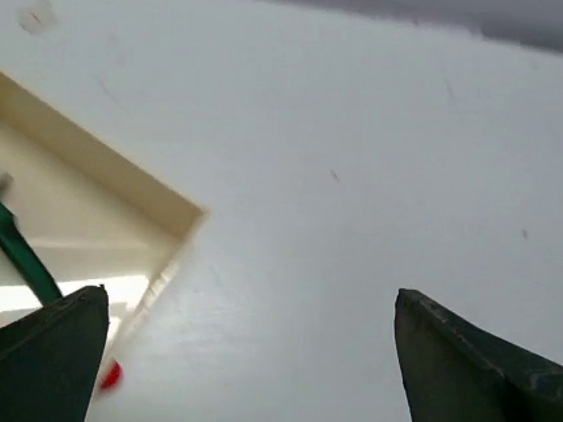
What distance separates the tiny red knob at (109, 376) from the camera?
30.3 cm
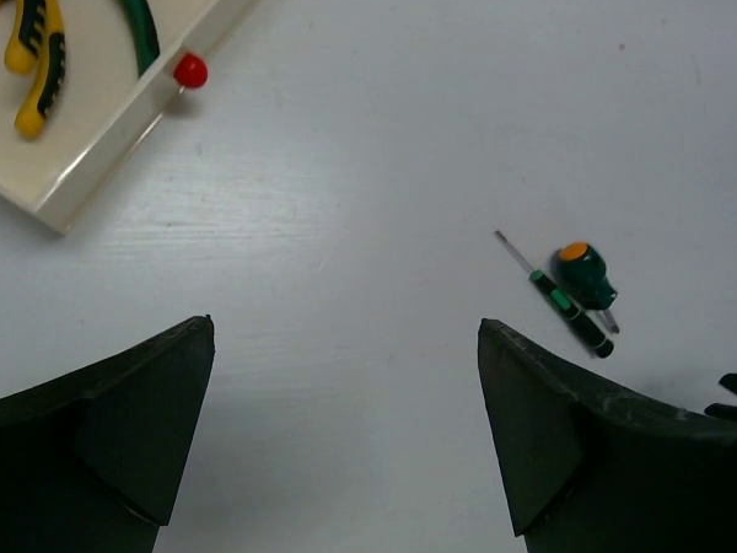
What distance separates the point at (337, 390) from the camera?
32.8 cm
